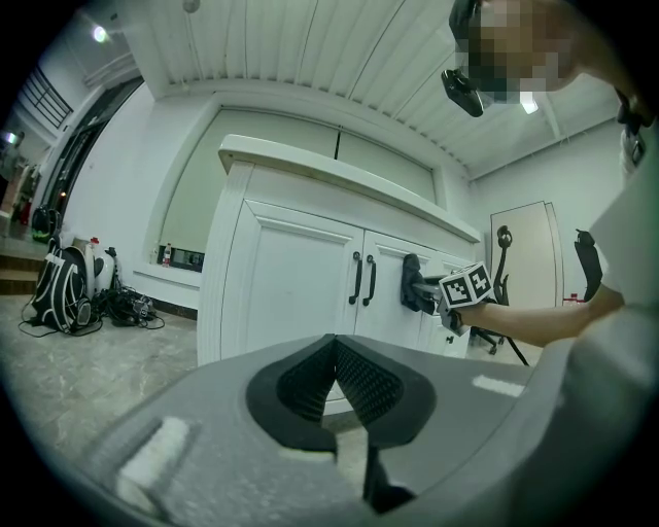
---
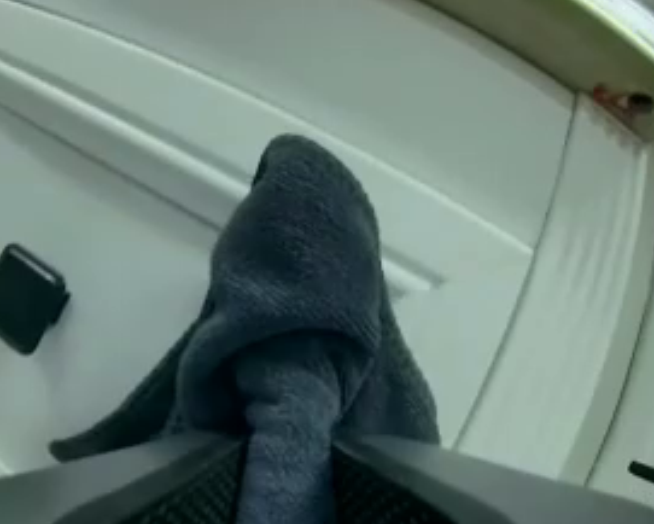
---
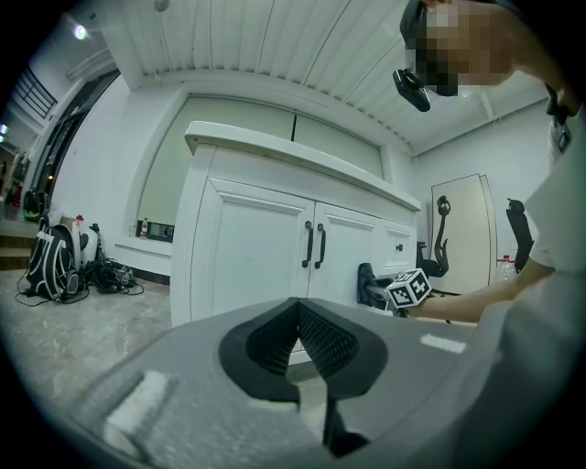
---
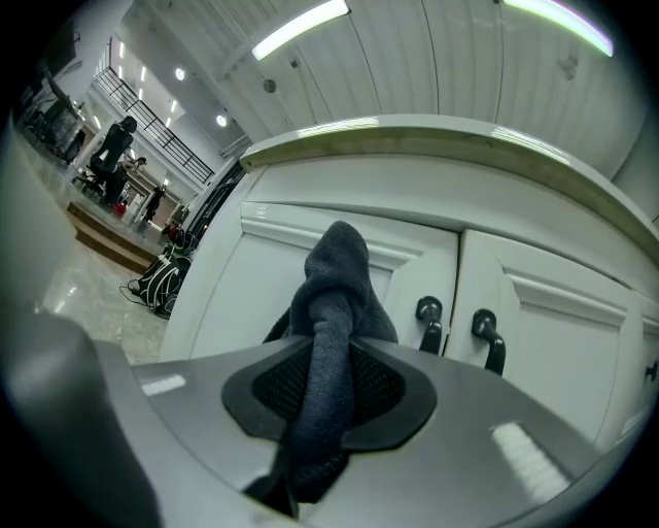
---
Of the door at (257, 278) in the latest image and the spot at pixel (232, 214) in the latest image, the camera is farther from the spot at pixel (232, 214) in the latest image.
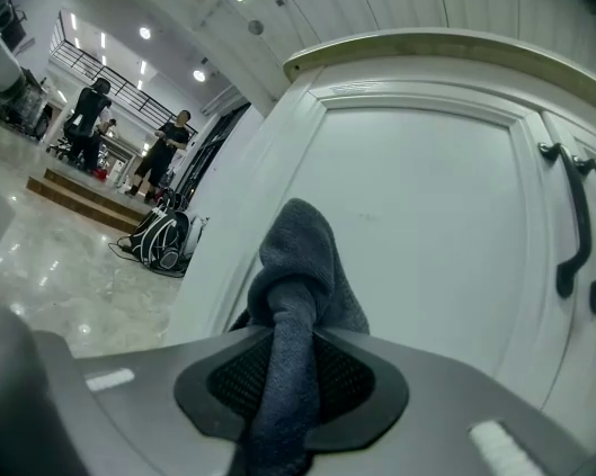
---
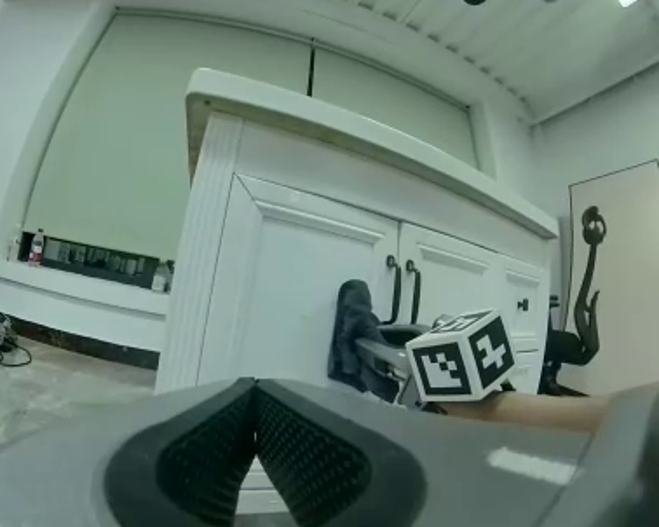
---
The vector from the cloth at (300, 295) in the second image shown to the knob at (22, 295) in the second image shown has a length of 8.8 centimetres.
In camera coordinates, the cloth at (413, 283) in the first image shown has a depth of 38.5 centimetres.
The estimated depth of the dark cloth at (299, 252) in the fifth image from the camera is 10.6 centimetres.
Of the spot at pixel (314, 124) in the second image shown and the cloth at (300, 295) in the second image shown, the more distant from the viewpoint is the spot at pixel (314, 124) in the second image shown.
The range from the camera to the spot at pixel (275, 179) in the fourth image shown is 20.8 centimetres.
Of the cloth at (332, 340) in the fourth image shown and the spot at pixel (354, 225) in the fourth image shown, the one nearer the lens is the cloth at (332, 340) in the fourth image shown.
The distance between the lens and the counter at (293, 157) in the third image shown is 33.1 centimetres.
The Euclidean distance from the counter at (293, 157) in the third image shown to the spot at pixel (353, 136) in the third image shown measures 246.6 centimetres.
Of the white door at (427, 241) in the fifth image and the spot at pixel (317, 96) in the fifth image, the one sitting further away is the spot at pixel (317, 96) in the fifth image.
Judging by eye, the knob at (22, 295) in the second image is 9.2 centimetres from the camera.
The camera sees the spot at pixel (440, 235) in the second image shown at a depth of 11.9 centimetres.
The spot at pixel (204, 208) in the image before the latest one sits 249.8 centimetres from the camera.
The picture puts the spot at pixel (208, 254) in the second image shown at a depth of 11.4 centimetres.
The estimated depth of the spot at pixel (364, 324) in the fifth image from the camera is 9.7 centimetres.
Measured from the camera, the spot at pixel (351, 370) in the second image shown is 10.2 centimetres away.
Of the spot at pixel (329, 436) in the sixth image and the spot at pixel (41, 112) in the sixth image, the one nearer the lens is the spot at pixel (329, 436) in the sixth image.
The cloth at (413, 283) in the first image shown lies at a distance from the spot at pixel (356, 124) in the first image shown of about 228.8 centimetres.
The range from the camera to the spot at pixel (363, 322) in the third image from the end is 10.5 centimetres.
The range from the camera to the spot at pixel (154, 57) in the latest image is 123.7 centimetres.
